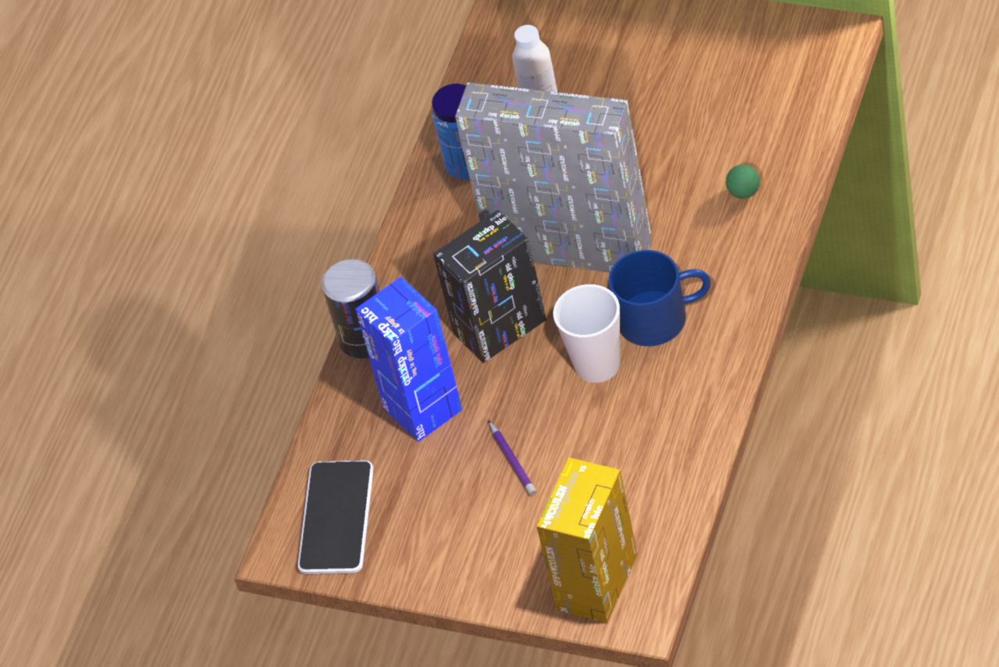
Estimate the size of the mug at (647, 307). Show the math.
Actual size ≈ 11.3 cm
Endpoints: (632, 342), (670, 257)
Size in pixels = sqrt((670 - 632)^2 + (342 - 257)^2) = 93 px
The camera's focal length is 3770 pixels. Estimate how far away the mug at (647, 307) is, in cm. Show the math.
Depth = focal length * actual size / size in pixels = 3770 * 11.3 / 93 = 458.1 cm
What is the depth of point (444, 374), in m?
4.499
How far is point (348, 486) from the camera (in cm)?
451.2
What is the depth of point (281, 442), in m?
5.342
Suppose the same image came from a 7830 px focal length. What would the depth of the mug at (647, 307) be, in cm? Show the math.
Depth = focal length * actual size / size in pixels = 7830 * 11.3 / 93 = 951.4 cm
